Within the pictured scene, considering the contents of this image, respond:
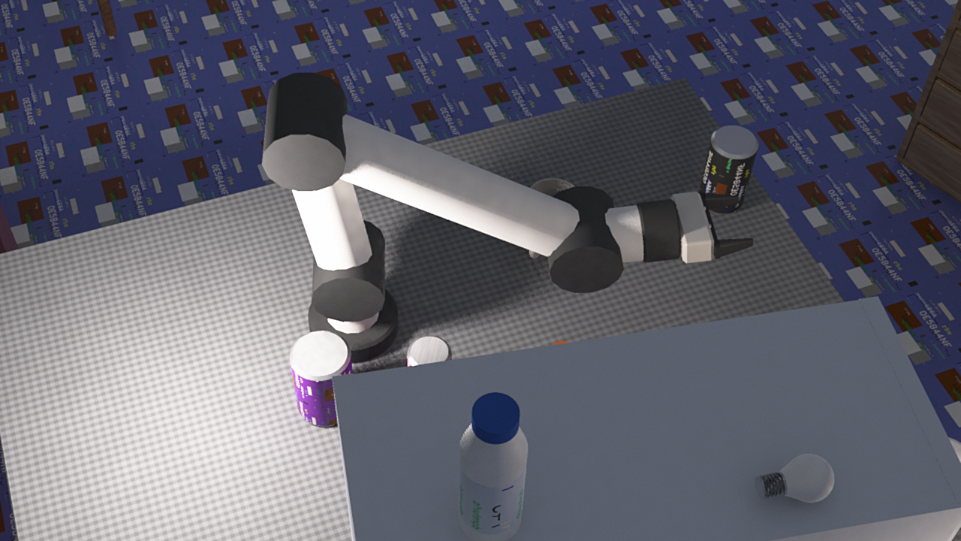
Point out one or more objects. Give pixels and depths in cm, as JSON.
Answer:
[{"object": "bottle", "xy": [492, 469], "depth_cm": 79.3}]

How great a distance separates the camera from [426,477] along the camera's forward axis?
2.954 ft

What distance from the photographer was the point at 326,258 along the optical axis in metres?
1.52

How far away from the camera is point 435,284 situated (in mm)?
1733

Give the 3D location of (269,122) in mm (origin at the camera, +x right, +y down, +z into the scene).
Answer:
(-230, -162, 1371)

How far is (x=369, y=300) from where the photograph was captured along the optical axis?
1.56 m

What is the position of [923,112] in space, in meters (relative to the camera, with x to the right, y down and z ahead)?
(0.987, -0.352, 2.805)

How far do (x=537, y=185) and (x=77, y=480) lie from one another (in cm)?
71.6

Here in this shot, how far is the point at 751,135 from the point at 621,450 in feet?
3.08

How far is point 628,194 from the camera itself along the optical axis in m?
1.85

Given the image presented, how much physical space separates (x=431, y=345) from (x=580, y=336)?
0.863ft

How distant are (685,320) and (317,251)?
51.6 centimetres

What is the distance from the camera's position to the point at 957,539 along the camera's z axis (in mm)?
1505

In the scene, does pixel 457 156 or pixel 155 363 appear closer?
pixel 155 363

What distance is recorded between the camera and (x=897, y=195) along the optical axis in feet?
9.47

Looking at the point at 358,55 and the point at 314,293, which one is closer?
the point at 314,293

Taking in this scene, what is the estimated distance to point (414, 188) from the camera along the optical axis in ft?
4.68

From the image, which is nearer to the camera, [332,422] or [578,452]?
[578,452]
